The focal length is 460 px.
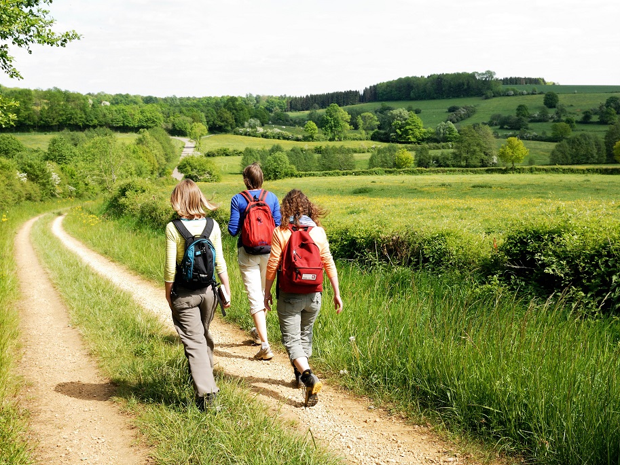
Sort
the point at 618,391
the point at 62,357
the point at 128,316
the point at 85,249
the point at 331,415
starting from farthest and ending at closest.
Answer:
the point at 85,249
the point at 128,316
the point at 62,357
the point at 331,415
the point at 618,391

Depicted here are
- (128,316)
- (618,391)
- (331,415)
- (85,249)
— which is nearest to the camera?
(618,391)

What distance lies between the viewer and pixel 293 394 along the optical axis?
16.1ft

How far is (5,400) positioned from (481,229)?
8.86 meters

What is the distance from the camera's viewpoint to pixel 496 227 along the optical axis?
37.3 ft

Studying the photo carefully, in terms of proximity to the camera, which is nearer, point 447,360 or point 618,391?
point 618,391

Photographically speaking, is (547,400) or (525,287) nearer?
(547,400)

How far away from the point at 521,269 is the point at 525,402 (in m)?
3.49

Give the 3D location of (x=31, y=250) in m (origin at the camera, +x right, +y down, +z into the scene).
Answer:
(-9.98, 0.63, 16.47)

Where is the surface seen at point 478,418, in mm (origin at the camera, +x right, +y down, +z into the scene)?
(1496, 1653, 4044)

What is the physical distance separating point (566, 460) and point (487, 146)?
3083 inches

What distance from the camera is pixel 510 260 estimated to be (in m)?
7.10

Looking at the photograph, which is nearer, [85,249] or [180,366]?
[180,366]

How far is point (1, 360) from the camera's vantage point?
5.51 meters

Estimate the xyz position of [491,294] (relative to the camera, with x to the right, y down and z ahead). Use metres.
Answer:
(2.65, 0.91, 6.65)

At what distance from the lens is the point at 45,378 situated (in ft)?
17.9

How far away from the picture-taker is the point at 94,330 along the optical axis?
6809mm

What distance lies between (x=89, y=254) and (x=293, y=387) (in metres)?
11.9

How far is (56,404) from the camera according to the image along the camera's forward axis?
15.6 ft

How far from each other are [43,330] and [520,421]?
6897mm

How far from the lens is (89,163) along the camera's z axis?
56485 millimetres

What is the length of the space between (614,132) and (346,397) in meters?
63.7

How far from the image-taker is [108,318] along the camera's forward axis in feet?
24.2
